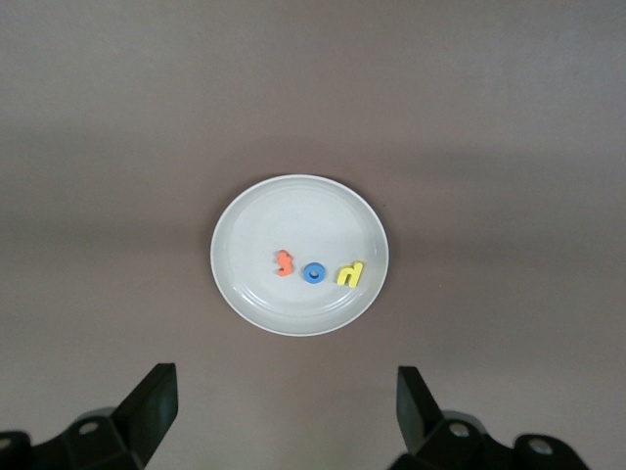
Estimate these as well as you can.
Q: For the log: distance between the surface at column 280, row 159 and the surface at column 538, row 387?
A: 0.468 m
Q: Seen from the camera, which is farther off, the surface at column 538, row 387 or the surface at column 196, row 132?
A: the surface at column 538, row 387
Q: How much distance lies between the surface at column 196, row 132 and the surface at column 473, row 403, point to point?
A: 0.509 m
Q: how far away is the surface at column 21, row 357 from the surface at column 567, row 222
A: 0.706 m
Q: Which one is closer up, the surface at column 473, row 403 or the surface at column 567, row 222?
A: the surface at column 567, row 222
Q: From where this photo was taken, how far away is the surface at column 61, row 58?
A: 0.366 m
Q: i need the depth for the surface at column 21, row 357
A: 0.494 m
